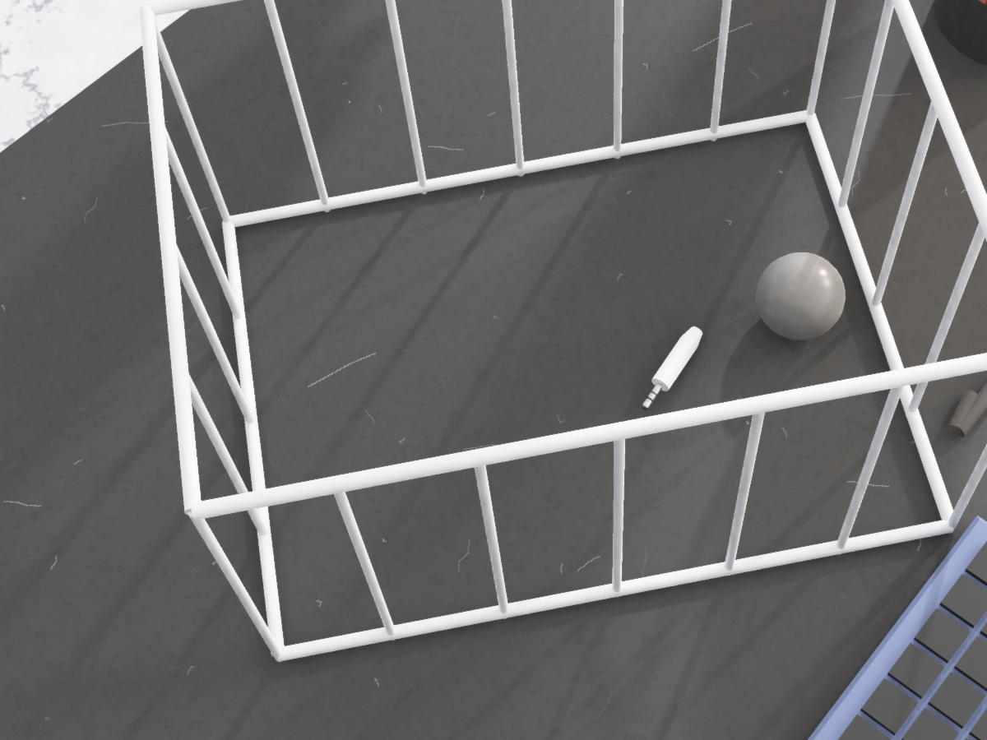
The z-distance from the camera to the ball located at (x=800, y=296) is 69.0 cm.
The z-distance from the camera to the plug located at (x=674, y=364) is 71.0 cm.
The z-distance from the camera to the surface at (x=305, y=43) is 82.3 cm.
The z-distance from the camera to the surface at (x=590, y=41) is 81.1 cm.
The z-distance from the camera to the surface at (x=548, y=441) is 52.6 cm.
The z-distance from the camera to the surface at (x=652, y=108) is 78.9 cm.
Between the surface at (x=538, y=26) and the surface at (x=954, y=538), the nearer to the camera turns out to be the surface at (x=954, y=538).
Looking through the camera, the surface at (x=644, y=716) is about 64.4 cm away.
